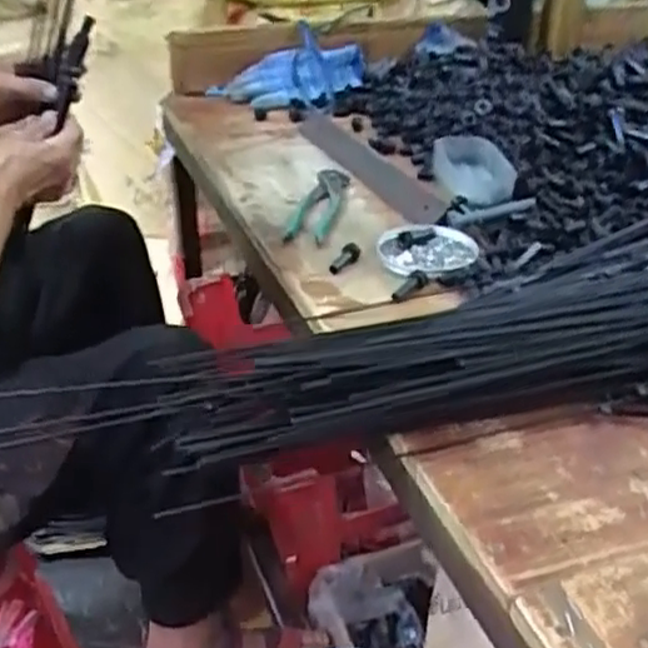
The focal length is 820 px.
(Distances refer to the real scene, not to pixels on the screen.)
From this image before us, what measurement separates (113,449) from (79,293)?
494 millimetres

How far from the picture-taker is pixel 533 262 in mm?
714

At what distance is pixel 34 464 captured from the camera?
726mm

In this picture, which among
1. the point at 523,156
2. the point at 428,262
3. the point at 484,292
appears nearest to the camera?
the point at 484,292

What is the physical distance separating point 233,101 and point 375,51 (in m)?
0.225

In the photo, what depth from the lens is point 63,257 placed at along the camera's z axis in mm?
1149

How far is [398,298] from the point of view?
689 millimetres

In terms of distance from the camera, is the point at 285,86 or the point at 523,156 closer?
the point at 523,156

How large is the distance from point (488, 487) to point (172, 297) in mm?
1533

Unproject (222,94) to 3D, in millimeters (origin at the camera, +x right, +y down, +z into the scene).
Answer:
(-144, -324, 1167)

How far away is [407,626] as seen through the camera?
1056mm

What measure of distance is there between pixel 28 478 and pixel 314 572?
489 millimetres

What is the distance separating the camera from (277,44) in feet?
3.596

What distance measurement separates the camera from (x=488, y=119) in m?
0.982

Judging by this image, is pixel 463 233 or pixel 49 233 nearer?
pixel 463 233

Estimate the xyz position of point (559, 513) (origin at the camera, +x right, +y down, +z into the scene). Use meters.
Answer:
(0.141, 0.113, 0.493)

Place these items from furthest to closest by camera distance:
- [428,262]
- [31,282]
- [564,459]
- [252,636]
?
[31,282] → [252,636] → [428,262] → [564,459]

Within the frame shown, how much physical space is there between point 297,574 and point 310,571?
0.027 meters

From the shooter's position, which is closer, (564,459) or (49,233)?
(564,459)

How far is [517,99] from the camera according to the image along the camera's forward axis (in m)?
0.942

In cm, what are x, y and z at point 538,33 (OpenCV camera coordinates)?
(32.5, -44.1, 125.7)

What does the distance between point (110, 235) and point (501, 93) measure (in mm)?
529

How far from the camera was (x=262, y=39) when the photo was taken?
3.661 feet
